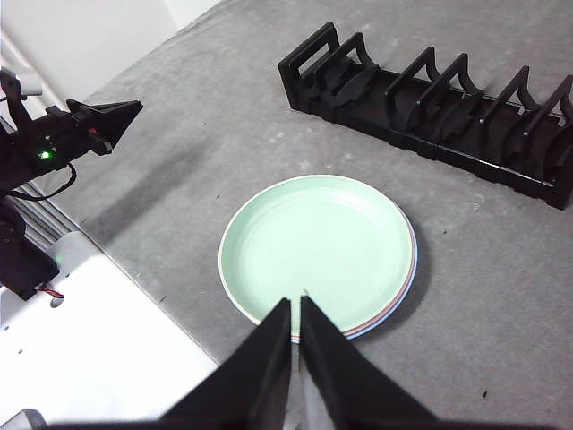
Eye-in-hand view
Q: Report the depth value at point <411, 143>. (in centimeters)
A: ~50.5 cm.
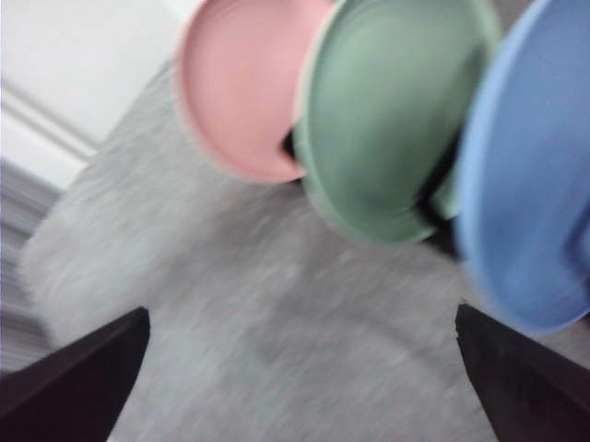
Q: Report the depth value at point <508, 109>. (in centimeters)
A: ~21.0 cm.
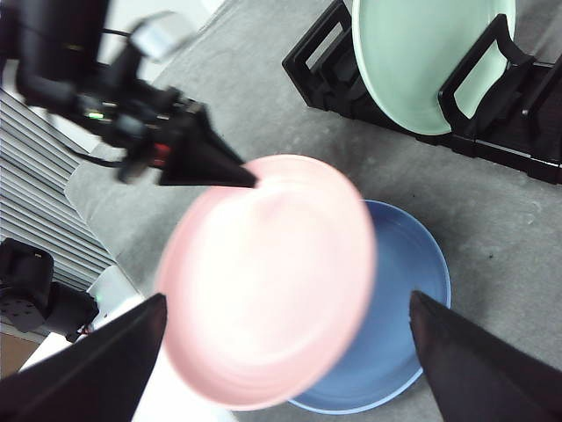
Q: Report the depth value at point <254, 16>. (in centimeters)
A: ~77.9 cm.
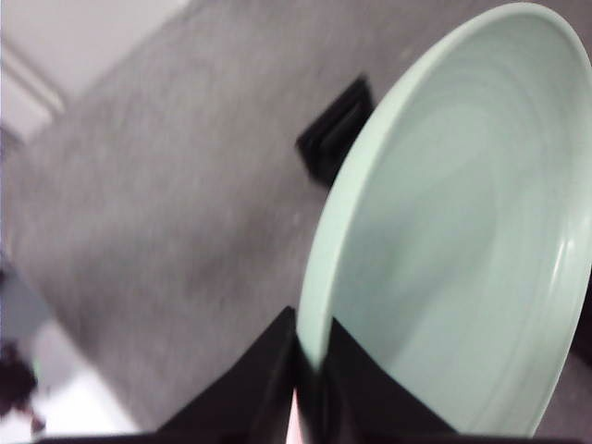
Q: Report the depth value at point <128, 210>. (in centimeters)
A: ~57.5 cm.
